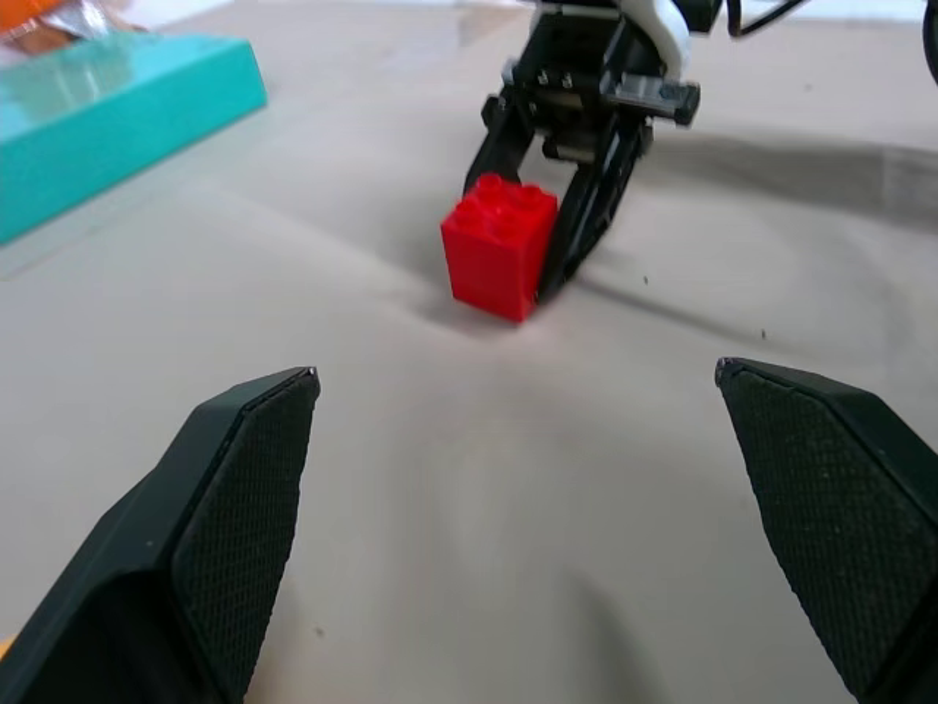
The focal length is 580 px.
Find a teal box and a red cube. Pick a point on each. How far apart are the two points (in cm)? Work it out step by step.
Teal box: pixel (186, 81), depth ~ 37.9 cm
Red cube: pixel (496, 233), depth ~ 19.7 cm
Gap across the image ~ 24.1 cm
Depth gap = 37.9 - 19.7 = 18.2 cm
Distance = sqrt(gap across the image**2 + depth gap**2) = sqrt(24.1**2 + 18.2**2) = 30.2 cm
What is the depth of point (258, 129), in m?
0.425
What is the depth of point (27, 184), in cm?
32.1
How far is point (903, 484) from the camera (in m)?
0.061
